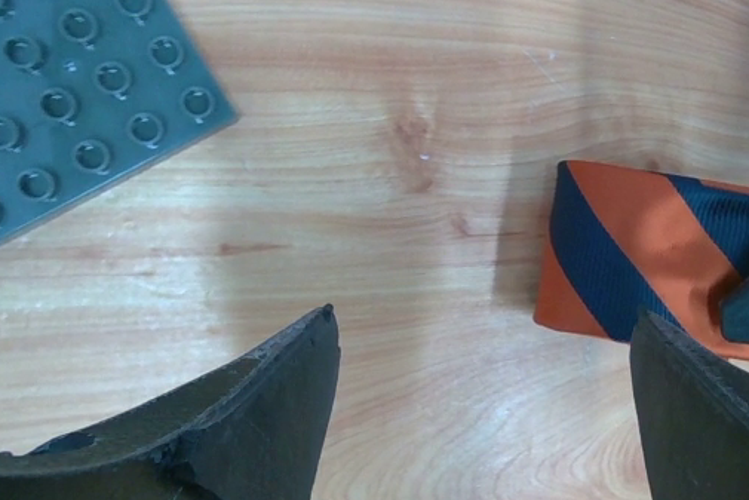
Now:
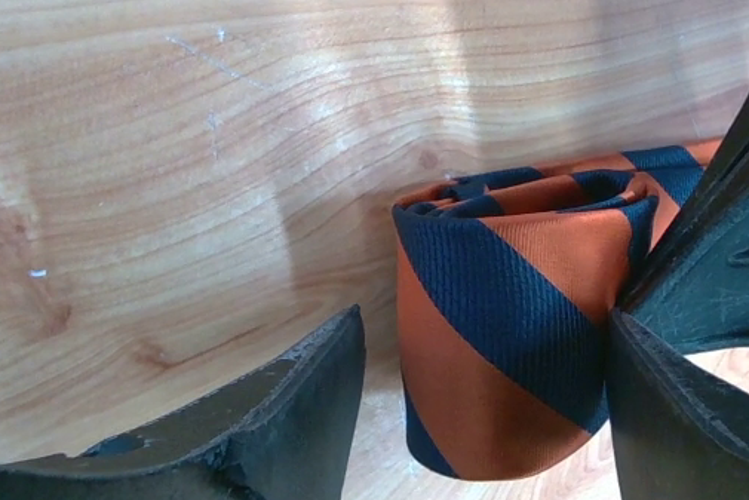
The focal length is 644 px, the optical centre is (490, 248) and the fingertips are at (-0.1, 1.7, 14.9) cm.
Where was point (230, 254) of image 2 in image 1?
[520, 182]
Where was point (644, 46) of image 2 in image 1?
out of view
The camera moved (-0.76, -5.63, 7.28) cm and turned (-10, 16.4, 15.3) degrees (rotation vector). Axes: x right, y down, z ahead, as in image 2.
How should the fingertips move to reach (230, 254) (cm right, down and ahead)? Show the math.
Same point in image 1: (520, 182)
Lens distortion: small
With the camera's turn undone = (520, 182) rotated by (10, -16.4, -15.3) degrees = (296, 81)
Shift in y = 81 - 254 = -173 px
Pixels from centre = 81 - 248 = -167 px
Depth = (focal length · move down - pixels from centre · move ahead) / shift = (644 · (-5.63) - (-167) · 7.28) / (-173) = (-3625.72 - (-1215.76)) / (-173) = -2409.96 / (-173) = 13.9 cm
Right of the camera = (x - centre x) · depth / focal length = (230 - 490) · 13.9 / 644 = -5.6 cm
Down from the camera = (y - centre y) · depth / focal length = (254 - 248) · 13.9 / 644 = 0.1 cm
From the fingertips = (right, down, depth) - fingertips = (-5.6, 0.1, 13.9) - (-0.1, 1.7, 14.9) = (-5.5, -1.6, -1.0) cm
Between the fingers? no
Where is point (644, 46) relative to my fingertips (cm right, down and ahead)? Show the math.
Same point in image 1: out of view, so can't triangulate
Depth ≈ 20.8 cm
Right of the camera = (x - centre x) · depth / focal length = (644 - 490) · 20.8 / 644 = 5.0 cm
Down from the camera = (y - centre y) · depth / focal length = (46 - 248) · 20.8 / 644 = -6.5 cm
From the fingertips = (right, down, depth) - fingertips = (5.0, -6.5, 20.8) - (-0.1, 1.7, 14.9) = (5.1, -8.2, 5.9) cm
Between the fingers? no
